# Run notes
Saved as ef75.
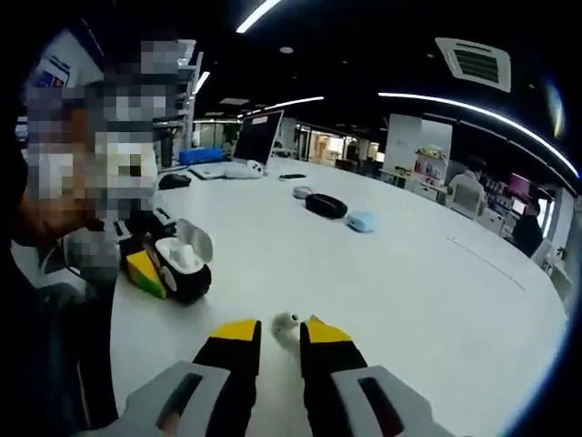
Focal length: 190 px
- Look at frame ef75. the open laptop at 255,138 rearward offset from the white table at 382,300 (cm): 59.7
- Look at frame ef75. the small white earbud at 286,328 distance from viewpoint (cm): 12.4
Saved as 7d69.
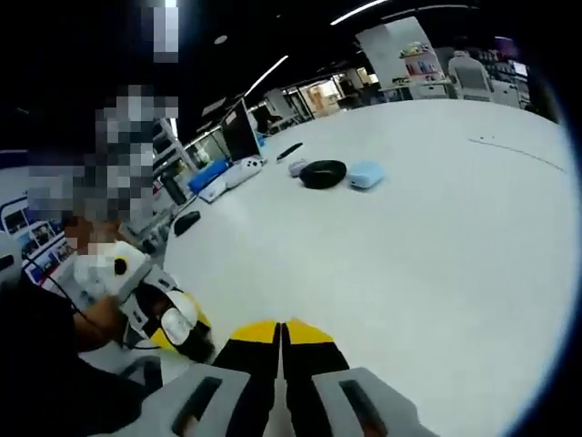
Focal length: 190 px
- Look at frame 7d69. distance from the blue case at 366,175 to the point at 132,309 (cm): 34.6
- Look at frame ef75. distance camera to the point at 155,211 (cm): 18.8
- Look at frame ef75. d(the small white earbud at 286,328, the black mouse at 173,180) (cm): 50.2
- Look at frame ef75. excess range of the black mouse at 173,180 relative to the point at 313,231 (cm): 16.8
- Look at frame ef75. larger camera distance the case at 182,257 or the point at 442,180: point at 442,180
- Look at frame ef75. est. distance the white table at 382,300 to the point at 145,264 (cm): 22.1
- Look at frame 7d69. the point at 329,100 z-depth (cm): 459.1
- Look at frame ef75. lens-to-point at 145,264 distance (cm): 13.1
